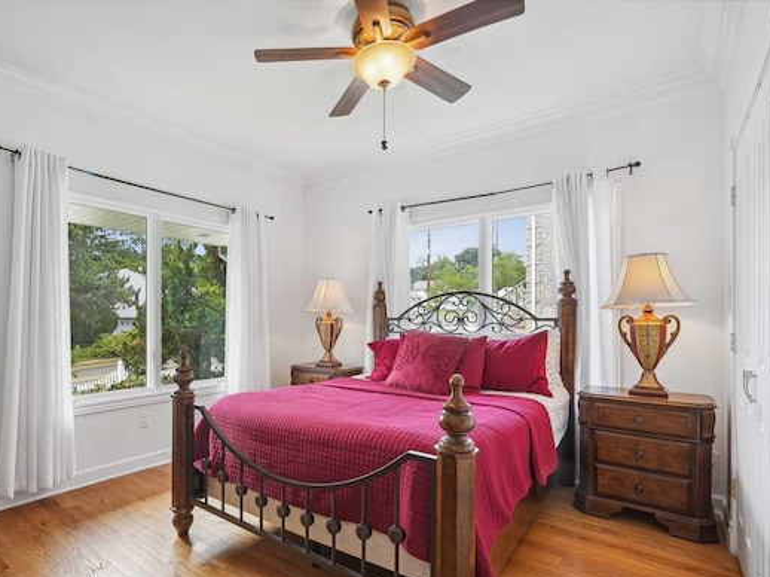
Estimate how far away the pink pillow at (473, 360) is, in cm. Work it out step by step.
Opposite edges: (474, 336), (467, 391)
Physical span ≈ 36.1 cm
Span in the image = √((474 - 467)² + (391 - 336)²) = 55 px
Focal length ≈ 440 px
Distance = focal length · physical span / span in the image = 440 · 36.1 / 55 = 288.8 cm
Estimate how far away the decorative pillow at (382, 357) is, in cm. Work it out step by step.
Opposite edges: (383, 338), (383, 381)
Physical span ≈ 33.0 cm
Span in the image = 381 - 338 = 43 px
Distance = focal length · physical span / span in the image = 440 · 33.0 / 43 = 337.7 cm
